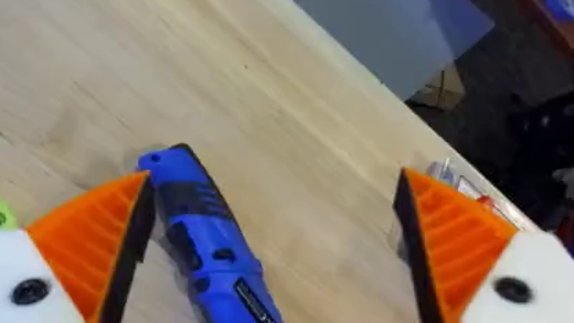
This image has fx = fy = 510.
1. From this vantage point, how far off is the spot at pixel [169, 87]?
41.6 centimeters
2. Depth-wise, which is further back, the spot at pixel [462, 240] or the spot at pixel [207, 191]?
the spot at pixel [207, 191]
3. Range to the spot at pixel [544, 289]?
11.9 centimeters
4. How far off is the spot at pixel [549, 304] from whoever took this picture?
11.4 centimeters
